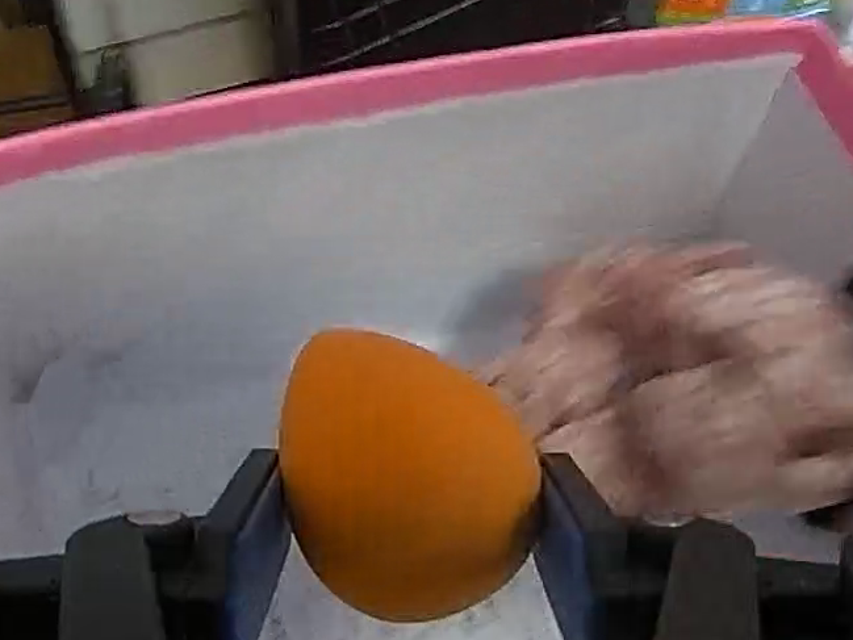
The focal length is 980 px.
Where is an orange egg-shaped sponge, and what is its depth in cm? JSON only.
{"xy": [413, 477], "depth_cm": 13.2}
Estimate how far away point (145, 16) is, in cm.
104.7
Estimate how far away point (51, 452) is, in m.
0.246
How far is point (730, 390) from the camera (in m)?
0.143
